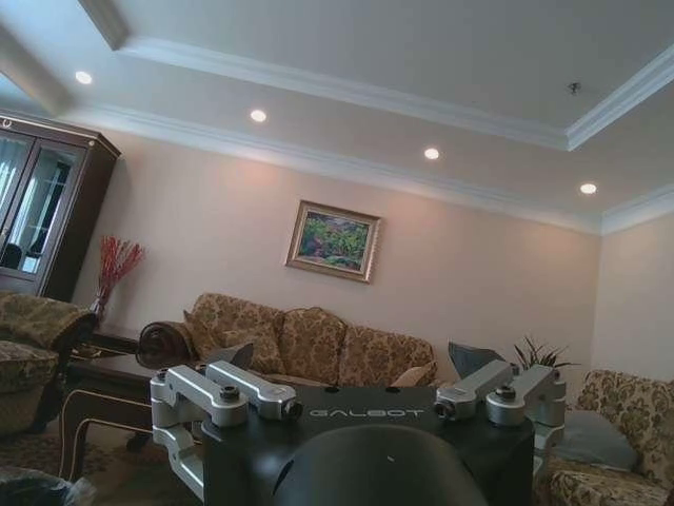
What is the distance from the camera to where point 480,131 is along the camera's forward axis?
3061 millimetres

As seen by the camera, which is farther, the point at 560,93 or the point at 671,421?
the point at 560,93

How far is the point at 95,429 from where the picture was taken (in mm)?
2255

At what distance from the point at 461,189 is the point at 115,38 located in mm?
3160

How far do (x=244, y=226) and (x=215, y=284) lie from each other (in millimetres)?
595

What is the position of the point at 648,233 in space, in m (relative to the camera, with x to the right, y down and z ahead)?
(2.695, -0.192, 3.458)

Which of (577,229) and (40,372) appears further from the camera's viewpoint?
(577,229)

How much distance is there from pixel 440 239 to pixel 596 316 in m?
1.63

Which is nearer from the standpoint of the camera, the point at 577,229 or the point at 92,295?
the point at 92,295

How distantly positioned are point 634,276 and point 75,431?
13.435 ft

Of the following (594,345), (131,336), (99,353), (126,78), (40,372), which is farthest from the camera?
(594,345)

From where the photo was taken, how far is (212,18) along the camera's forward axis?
8.682 feet

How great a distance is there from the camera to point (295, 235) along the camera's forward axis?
3836 mm

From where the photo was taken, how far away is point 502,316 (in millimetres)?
3806

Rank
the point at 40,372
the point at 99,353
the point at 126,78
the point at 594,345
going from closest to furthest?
the point at 40,372
the point at 99,353
the point at 126,78
the point at 594,345

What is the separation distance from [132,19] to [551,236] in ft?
13.06

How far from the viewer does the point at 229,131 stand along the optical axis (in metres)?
3.94

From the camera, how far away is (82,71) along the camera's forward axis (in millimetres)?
3414

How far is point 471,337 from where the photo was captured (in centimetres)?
362.7

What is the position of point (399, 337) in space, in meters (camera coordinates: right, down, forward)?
(0.572, 0.683, 3.439)

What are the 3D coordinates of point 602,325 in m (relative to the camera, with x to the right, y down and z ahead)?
(2.484, 0.632, 3.724)

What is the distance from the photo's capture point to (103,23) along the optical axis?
2801 millimetres

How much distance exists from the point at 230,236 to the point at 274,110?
3.929ft
